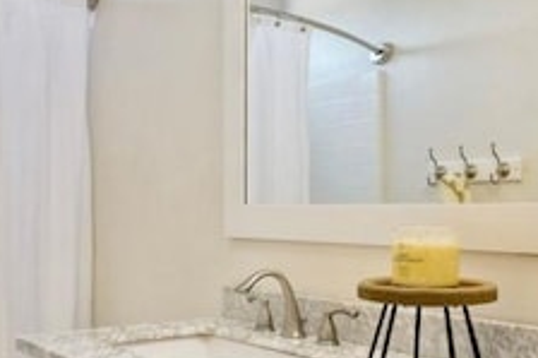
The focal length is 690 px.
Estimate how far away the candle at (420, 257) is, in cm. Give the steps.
Opposite edges: (390, 257), (460, 257)
Actual size: about 11.2 cm
Size in pixels = 460 - 390 = 70 px
Distance = focal length * actual size / size in pixels = 690 * 11.2 / 70 = 110.4 cm
